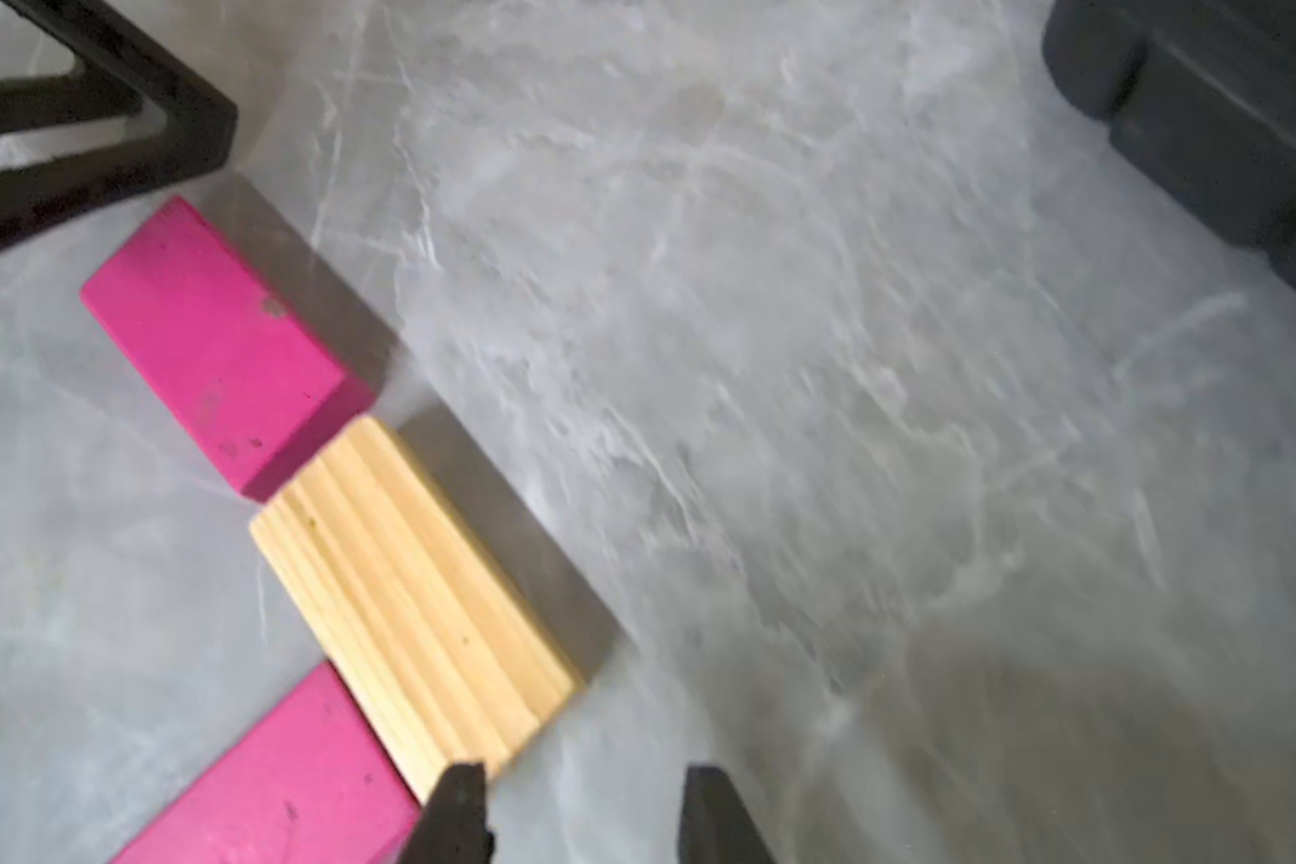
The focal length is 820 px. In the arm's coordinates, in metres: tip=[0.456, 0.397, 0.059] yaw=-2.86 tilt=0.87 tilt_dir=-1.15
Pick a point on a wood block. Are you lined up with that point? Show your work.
Wood block: pixel (415, 598)
Spot straight below the gripper: (629, 784)
Error right in the image: about -0.034 m
Error up in the image: about 0.026 m
Image right, in the arm's axes = (cos(yaw), sin(yaw)) = (cos(-2.86), sin(-2.86)) = (-0.961, -0.278)
Image up, in the arm's axes = (-sin(yaw), cos(yaw)) = (0.278, -0.961)
Move = error right * image right + error up * image up = -0.034 * (-0.961, -0.278) + 0.026 * (0.278, -0.961) = (0.040, -0.016) m
New position = tip + move = (0.456, 0.397) + (0.040, -0.016) = (0.496, 0.381) m
Distance to move = sqrt(0.040^2 + (-0.016)^2) = 0.043 m
Lined up (within 0.02 m)? 0.043 >= 0.02, so no
